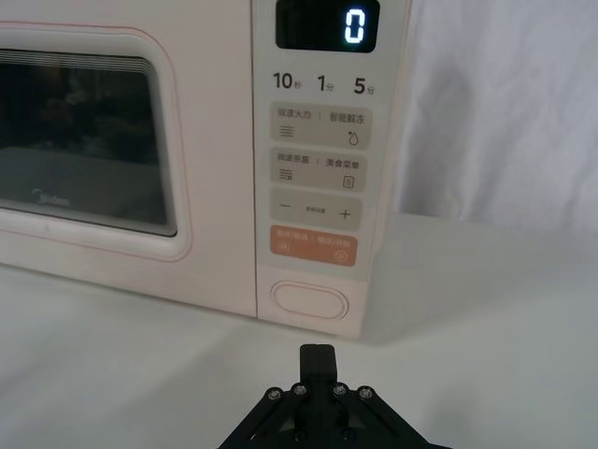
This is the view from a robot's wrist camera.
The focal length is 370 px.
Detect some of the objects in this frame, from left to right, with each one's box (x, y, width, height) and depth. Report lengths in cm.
pink microwave oven: [0, 0, 411, 336], 23.2 cm
white curtain: [394, 0, 204, 234], 51.0 cm

